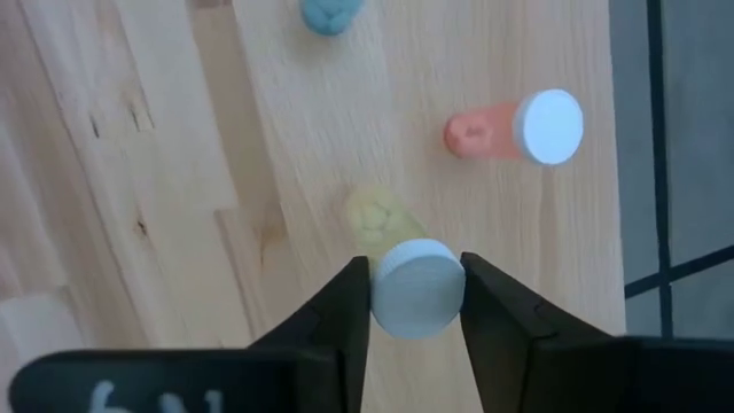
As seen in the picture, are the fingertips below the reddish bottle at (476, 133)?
Yes.
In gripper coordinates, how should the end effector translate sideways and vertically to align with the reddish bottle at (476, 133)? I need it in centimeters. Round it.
It's 4 centimeters right and 3 centimeters up.
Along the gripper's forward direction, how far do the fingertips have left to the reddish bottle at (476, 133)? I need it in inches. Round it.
The reddish bottle at (476, 133): 3 inches.
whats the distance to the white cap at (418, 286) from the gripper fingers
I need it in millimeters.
About 15 millimeters from the white cap at (418, 286).
